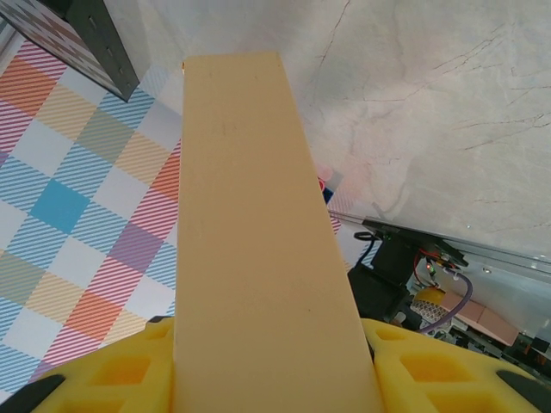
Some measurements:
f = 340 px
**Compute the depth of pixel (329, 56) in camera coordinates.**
0.189 metres

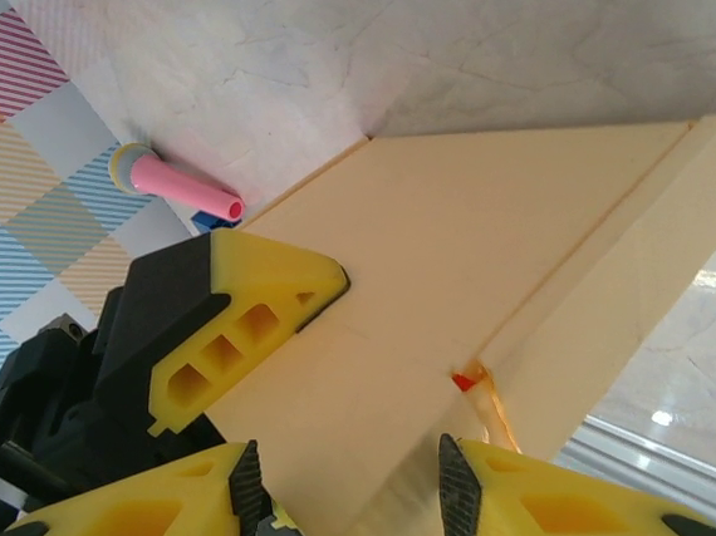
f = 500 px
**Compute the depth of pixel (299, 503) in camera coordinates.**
0.096 metres

